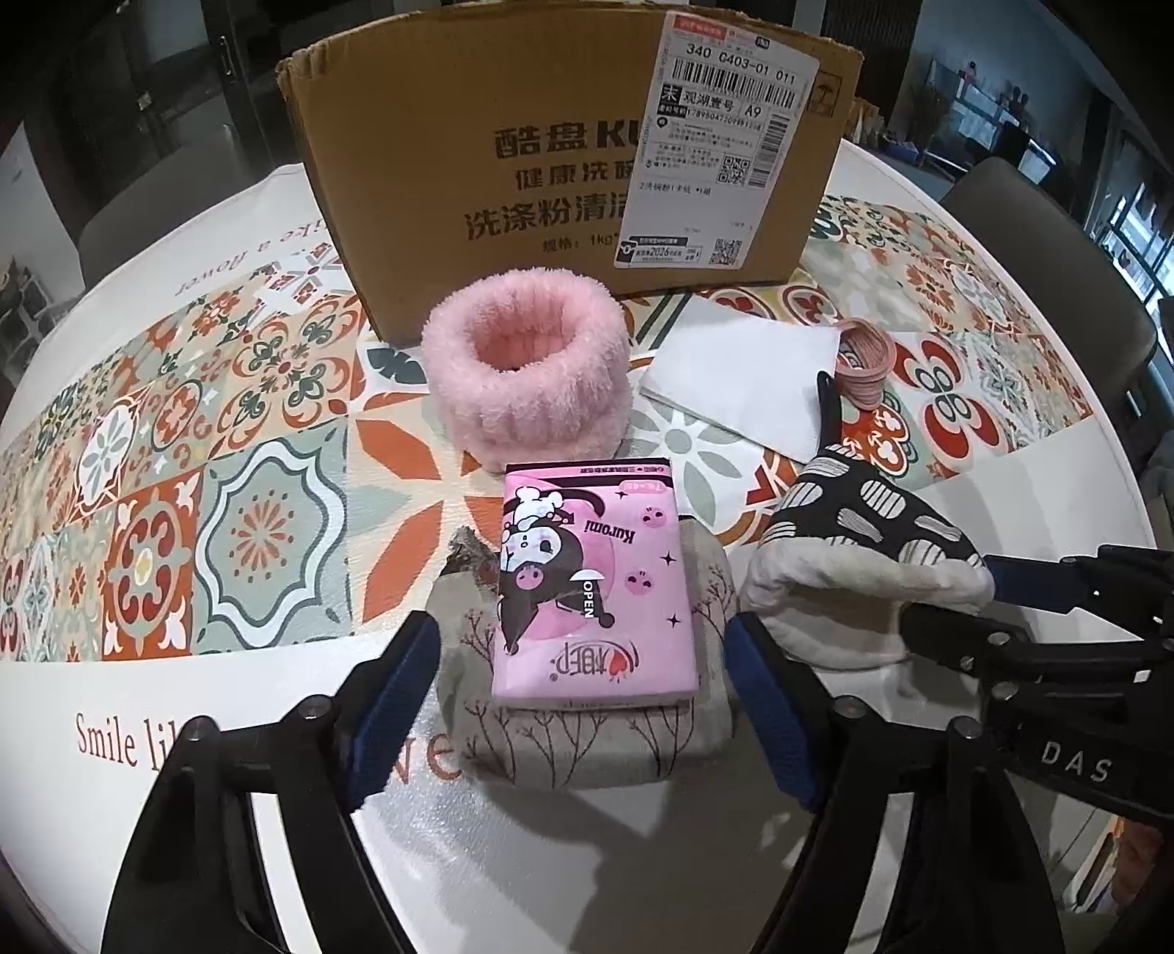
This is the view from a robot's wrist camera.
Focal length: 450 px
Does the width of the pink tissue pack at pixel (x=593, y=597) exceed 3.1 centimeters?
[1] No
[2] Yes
2

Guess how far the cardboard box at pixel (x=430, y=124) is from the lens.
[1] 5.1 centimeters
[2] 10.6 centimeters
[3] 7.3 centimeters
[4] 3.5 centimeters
2

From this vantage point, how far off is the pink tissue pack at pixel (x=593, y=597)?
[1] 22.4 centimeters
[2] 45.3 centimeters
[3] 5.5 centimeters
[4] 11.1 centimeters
4

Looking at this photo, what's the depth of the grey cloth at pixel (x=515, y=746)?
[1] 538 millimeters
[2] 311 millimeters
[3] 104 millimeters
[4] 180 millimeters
3

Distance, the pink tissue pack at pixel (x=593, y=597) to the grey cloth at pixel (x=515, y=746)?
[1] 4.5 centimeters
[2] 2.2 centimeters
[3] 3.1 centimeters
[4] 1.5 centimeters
1

